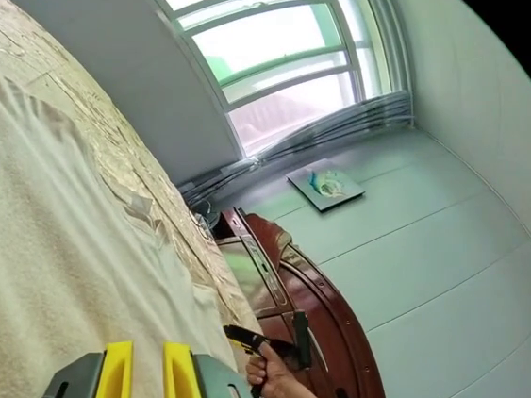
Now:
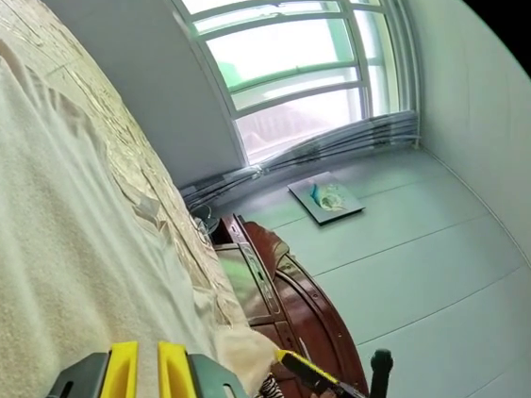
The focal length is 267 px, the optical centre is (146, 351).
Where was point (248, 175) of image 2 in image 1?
[245, 167]
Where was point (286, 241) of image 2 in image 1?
[288, 231]
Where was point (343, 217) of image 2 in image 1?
[344, 203]
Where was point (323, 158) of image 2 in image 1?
[319, 145]
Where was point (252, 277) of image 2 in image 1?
[256, 270]
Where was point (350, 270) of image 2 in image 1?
[354, 256]
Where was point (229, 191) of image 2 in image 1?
[228, 185]
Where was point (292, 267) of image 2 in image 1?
[296, 257]
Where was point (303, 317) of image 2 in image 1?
[310, 307]
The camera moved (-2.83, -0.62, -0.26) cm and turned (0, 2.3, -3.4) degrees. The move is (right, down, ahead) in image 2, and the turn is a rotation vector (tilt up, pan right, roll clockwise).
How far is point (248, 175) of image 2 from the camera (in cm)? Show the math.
Same point in image 1: (245, 167)
Lens distortion: too large to triangulate
Depth by eye ≈ 375.8 cm
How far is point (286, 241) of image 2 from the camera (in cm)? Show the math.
Same point in image 1: (288, 231)
Lens distortion: too large to triangulate
Depth by eye ≈ 345.3 cm
